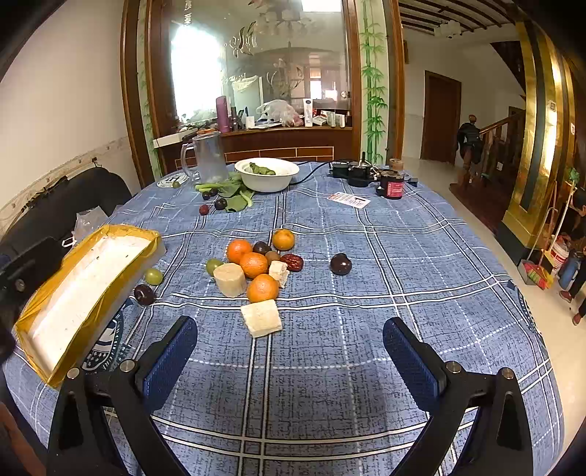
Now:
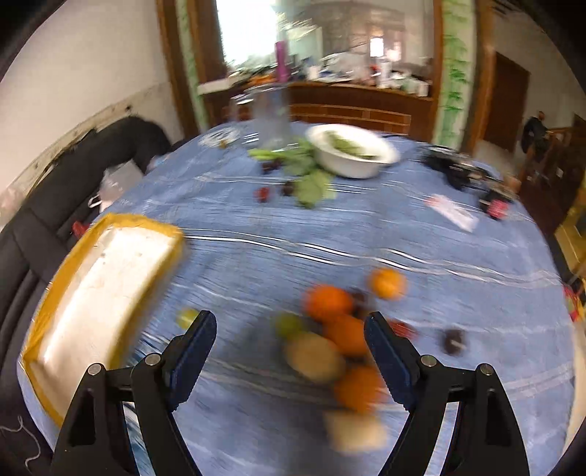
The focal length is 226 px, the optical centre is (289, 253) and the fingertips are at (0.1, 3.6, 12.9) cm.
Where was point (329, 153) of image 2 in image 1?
[248, 175]
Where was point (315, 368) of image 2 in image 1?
[229, 277]
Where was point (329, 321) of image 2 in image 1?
[240, 258]
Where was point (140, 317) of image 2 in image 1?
[123, 289]
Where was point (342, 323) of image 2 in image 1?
[248, 256]
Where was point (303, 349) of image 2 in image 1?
[219, 269]
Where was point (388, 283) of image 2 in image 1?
[281, 236]
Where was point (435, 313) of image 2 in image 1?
[324, 252]
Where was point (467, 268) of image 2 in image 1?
[354, 227]
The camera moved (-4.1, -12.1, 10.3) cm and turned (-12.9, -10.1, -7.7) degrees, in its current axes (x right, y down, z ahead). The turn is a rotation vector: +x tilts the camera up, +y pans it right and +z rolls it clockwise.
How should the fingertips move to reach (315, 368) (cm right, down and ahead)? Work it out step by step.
Same point in image 1: (229, 277)
Lens distortion: too large to triangulate
Estimated depth ~ 14.7 cm
Right of the camera ~ 1.9 cm
Down from the camera ~ 8.4 cm
From the fingertips = (right, down, depth) - fingertips = (1.9, 8.4, 14.7) - (0.1, 3.6, 12.9) = (1.8, 4.8, 1.8) cm
Between the fingers? no
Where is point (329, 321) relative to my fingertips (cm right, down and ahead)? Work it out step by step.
Same point in image 1: (240, 258)
Lens distortion: small
With the camera's turn undone = (240, 258) rotated by (12.9, 10.1, 7.7) degrees = (283, 203)
Shift in y = 203 - 321 = -118 px
Pixels from centre = 203 - 253 = -50 px
Depth = (focal length * move down - pixels from centre * move ahead) / shift = (226 * (-12.1) - (-50) * 10.3) / (-118) = (-2734.6 - (-515)) / (-118) = -2219.6 / (-118) = 18.8 cm
Right of the camera ~ 3.5 cm
Down from the camera ~ 5.9 cm
From the fingertips = (right, down, depth) - fingertips = (3.5, 5.9, 18.8) - (0.1, 3.6, 12.9) = (3.4, 2.3, 5.9) cm
Between the fingers? no
